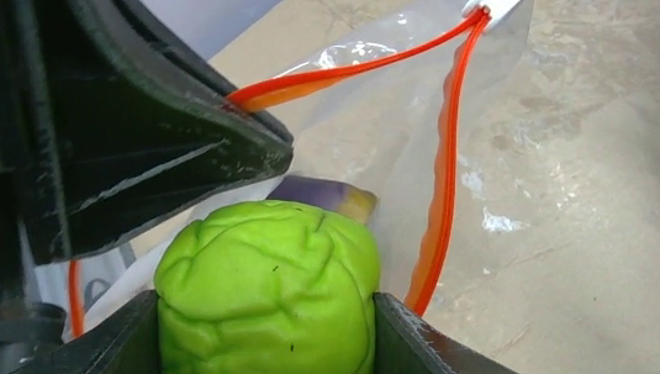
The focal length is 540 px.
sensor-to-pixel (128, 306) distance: 121 mm
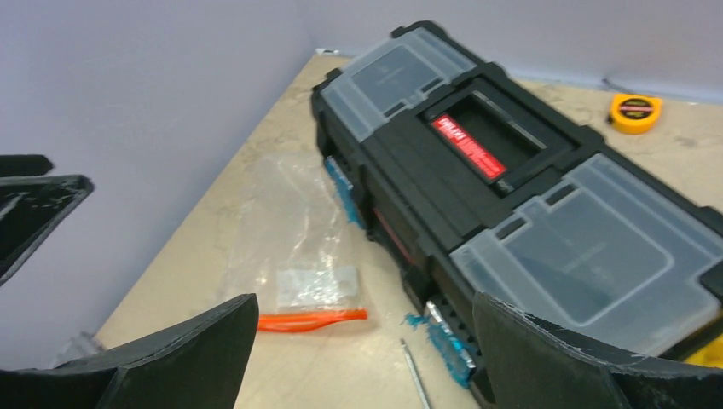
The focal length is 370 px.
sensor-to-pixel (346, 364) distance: 468 mm
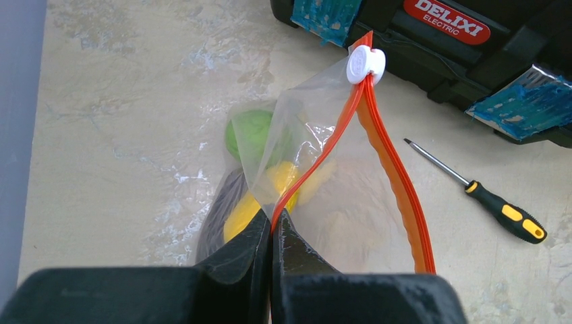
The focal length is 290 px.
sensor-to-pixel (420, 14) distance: 261 mm
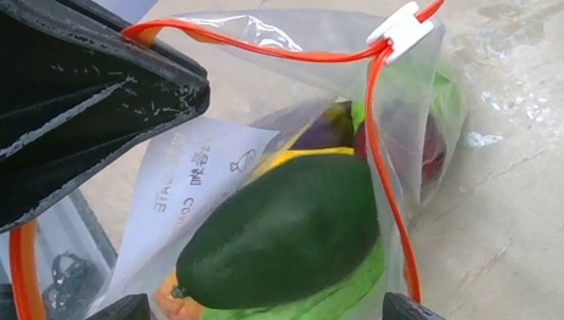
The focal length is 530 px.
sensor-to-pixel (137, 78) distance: 148 mm
